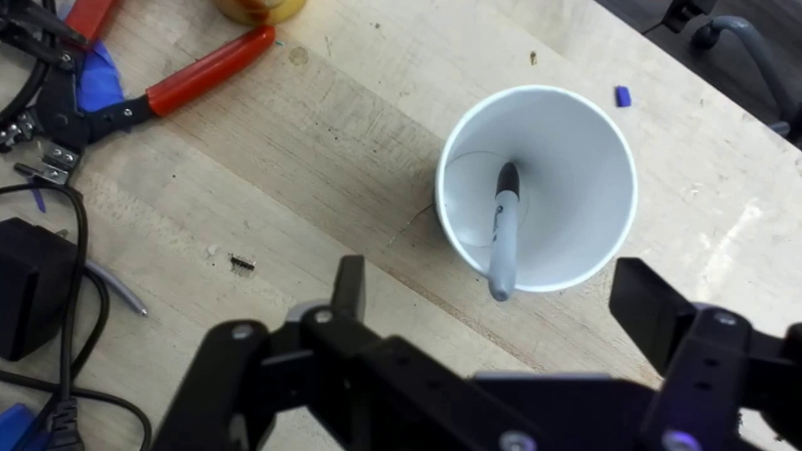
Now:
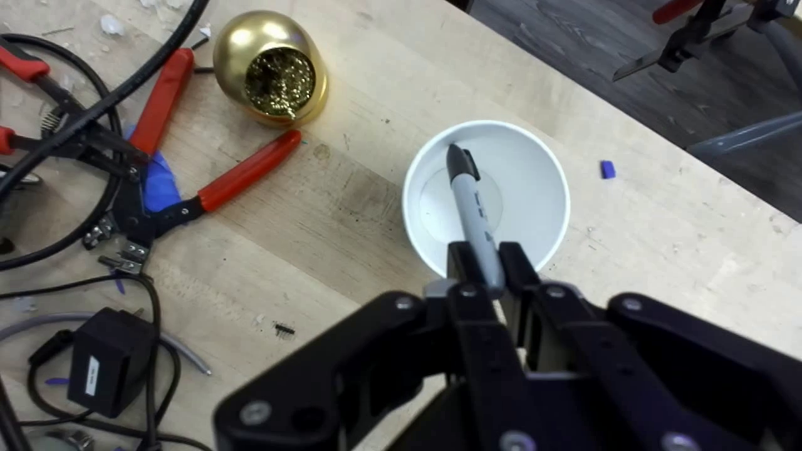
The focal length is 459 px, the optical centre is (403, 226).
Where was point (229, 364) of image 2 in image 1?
[171, 305]
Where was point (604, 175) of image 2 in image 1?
[619, 103]
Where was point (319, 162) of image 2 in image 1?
[295, 68]
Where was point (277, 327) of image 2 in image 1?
[233, 261]
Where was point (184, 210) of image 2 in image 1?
[127, 111]
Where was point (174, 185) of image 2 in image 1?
[117, 82]
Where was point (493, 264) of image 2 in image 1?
moved
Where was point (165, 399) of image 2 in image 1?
[86, 346]
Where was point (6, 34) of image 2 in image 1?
out of view
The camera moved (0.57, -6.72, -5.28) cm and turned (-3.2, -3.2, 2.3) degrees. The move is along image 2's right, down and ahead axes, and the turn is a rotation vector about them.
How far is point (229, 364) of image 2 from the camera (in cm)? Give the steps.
Same point in image 1: (171, 305)
Lens distortion: small
Without the rotation = (171, 305) rotated by (3.2, 3.2, -2.3) degrees = (207, 286)
Parallax in y = 286 - 364 = -78 px
Pixels from centre = 286 - 226 = 60 px
Depth = (focal length * move down - pixels from centre * move ahead) / parallax = (459 * (-6.72) - 60 * (-5.28)) / (-78) = (-3084.48 - (-316.8)) / (-78) = -2767.68 / (-78) = 35.5 cm
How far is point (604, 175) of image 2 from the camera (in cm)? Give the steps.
Same point in image 1: (619, 103)
Lens distortion: small
Without the rotation = (619, 103) rotated by (3.2, 3.2, -2.3) degrees = (649, 62)
Parallax in y = 62 - 175 = -113 px
Pixels from centre = 62 - 226 = -164 px
Depth = (focal length * move down - pixels from centre * move ahead) / parallax = (459 * (-6.72) - (-164) * (-5.28)) / (-113) = (-3084.48 - 865.92) / (-113) = -3950.4 / (-113) = 35.0 cm
